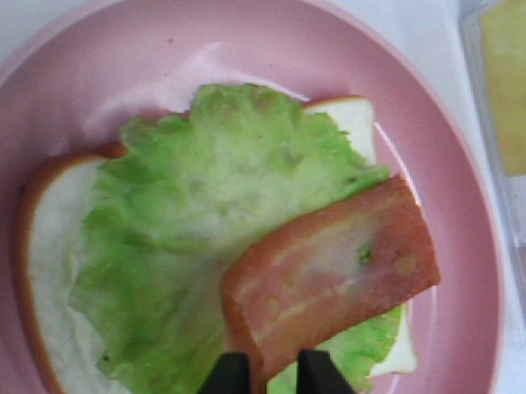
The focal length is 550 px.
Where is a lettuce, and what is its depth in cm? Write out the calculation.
Position in the image: (213, 177)
Edge pixels: (98, 331), (298, 104)
Size in the image = sqrt((298 - 98)^2 + (331 - 104)^2) = 303 px
Actual size ≈ 9.8 cm
Depth = focal length * actual size / size in the image = 550 * 9.8 / 303 = 17.8 cm
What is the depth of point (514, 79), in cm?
25.7
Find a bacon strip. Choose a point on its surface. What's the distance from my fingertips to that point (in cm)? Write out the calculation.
Where the fingertips would meet: at (270, 391), depth ≈ 12.1 cm
Bacon strip: at (351, 259), depth ≈ 18.9 cm
Ahead = object depth - fingertip depth = 18.9 - 12.1 = 6.8 cm
Right of the fingertips ≈ 2.8 cm
Down from the fingertips ≈ -2.7 cm
Distance = sqrt(ahead^2 + right^2 + down^2) = sqrt(6.8^2 + 2.8^2 + (-2.7)^2) = 7.8 cm
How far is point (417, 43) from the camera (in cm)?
25.8
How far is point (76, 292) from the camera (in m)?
0.153
